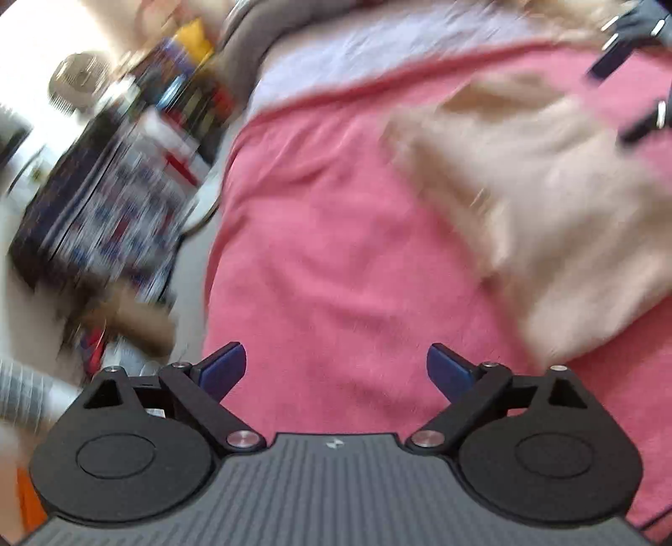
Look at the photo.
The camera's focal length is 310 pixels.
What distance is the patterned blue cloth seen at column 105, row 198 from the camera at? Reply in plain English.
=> That's 91.4 centimetres.
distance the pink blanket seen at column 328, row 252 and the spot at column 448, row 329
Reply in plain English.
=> My estimate is 10.3 centimetres.
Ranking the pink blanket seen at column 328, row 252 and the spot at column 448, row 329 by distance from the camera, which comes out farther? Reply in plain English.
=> That's the pink blanket seen at column 328, row 252.
